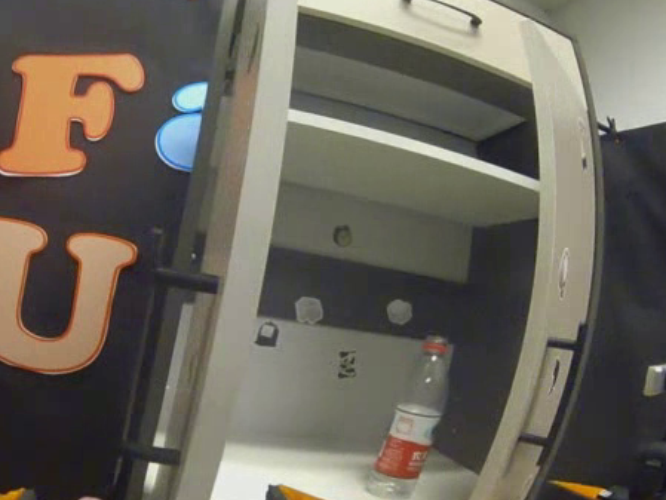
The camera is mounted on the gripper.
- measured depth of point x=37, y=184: 701 millimetres.
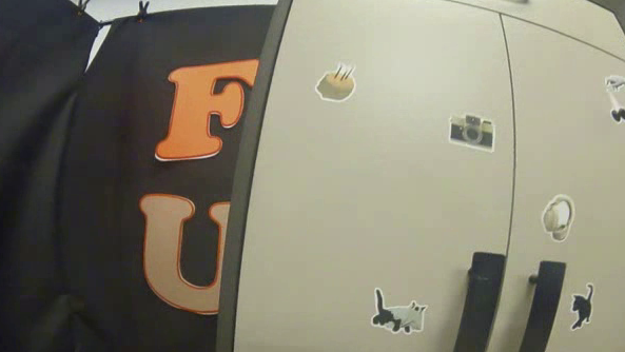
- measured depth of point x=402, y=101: 307 millimetres.
